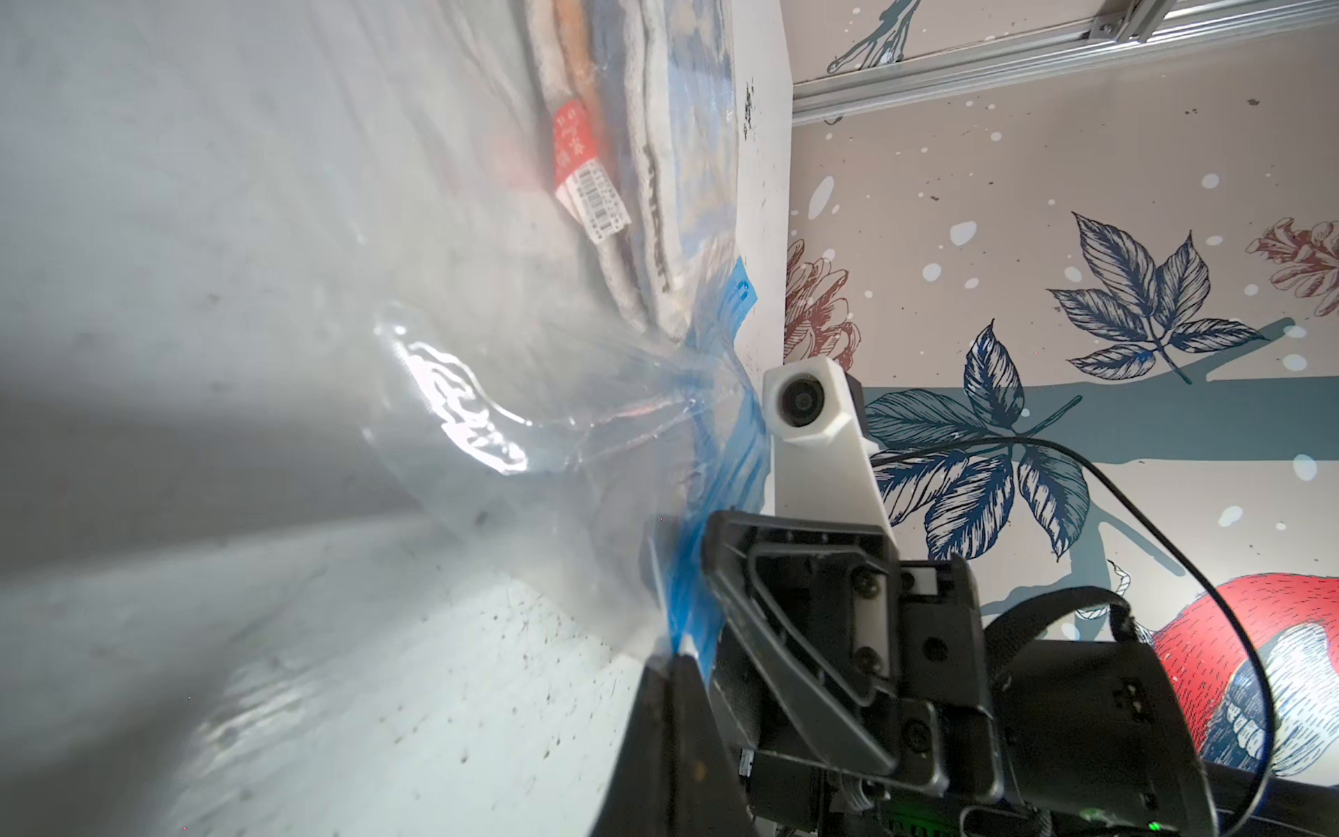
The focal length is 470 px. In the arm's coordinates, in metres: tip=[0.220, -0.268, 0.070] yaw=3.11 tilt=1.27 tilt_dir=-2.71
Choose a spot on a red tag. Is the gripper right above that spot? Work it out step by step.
Red tag: pixel (574, 137)
Spot straight below the gripper: (449, 631)
Error right in the picture ≈ 0.033 m
Error up in the picture ≈ 0.123 m
Picture right, in the arm's axes = (cos(yaw), sin(yaw)) = (cos(3.11), sin(3.11)) = (-1.000, 0.032)
Picture up, in the arm's axes = (-sin(yaw), cos(yaw)) = (-0.032, -1.000)
Move = error right × picture right + error up × picture up = 0.033 × (-1.000, 0.032) + 0.123 × (-0.032, -1.000) = (-0.037, -0.122) m
Target = tip + move = (0.220, -0.268) + (-0.037, -0.122) = (0.183, -0.390) m
Distance to move = √((-0.037)² + (-0.122)²) = 0.127 m
Lined up (within 0.02 m)? 0.127 ≥ 0.02, so no
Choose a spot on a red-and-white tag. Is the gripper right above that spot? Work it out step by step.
Red-and-white tag: pixel (588, 193)
Spot straight below the gripper: (449, 631)
Error right in the picture ≈ 0.040 m
Error up in the picture ≈ 0.111 m
Picture right, in the arm's axes = (cos(yaw), sin(yaw)) = (cos(3.11), sin(3.11)) = (-1.000, 0.032)
Picture up, in the arm's axes = (-sin(yaw), cos(yaw)) = (-0.032, -1.000)
Move = error right × picture right + error up × picture up = 0.040 × (-1.000, 0.032) + 0.111 × (-0.032, -1.000) = (-0.044, -0.110) m
Target = tip + move = (0.220, -0.268) + (-0.044, -0.110) = (0.176, -0.378) m
Distance to move = √((-0.044)² + (-0.110)²) = 0.118 m
Lined up (within 0.02 m)? 0.118 ≥ 0.02, so no
